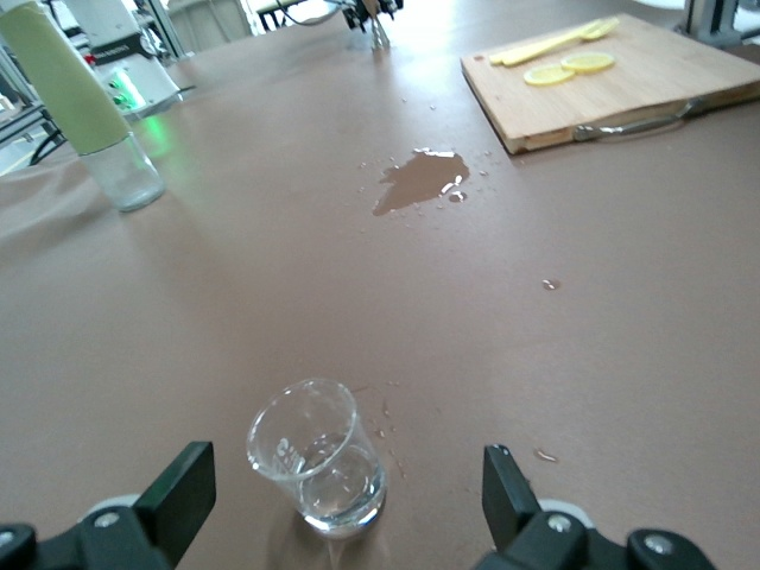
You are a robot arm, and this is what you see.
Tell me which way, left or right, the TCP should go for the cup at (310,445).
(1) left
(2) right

1

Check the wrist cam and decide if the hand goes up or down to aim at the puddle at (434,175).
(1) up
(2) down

1

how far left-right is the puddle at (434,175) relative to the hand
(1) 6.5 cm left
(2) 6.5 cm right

2

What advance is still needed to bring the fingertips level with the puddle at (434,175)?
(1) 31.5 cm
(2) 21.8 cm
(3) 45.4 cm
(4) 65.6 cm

1

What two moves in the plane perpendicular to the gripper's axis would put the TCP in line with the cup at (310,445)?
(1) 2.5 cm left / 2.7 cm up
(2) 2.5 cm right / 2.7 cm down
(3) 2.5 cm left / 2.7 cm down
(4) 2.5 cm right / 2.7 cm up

3

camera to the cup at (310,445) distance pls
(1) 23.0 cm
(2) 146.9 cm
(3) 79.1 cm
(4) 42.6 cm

1

